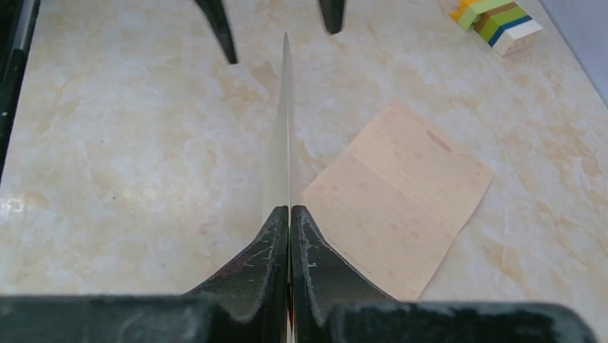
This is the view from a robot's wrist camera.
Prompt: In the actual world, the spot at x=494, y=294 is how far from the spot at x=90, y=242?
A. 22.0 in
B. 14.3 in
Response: B.

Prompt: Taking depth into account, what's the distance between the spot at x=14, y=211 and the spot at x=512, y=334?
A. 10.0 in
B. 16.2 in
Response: B.

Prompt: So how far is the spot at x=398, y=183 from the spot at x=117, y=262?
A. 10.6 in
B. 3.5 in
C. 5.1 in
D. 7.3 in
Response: A.

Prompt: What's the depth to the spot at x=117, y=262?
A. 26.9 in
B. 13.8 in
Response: B.

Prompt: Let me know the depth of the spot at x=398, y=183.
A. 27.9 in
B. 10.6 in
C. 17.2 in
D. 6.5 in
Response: C.

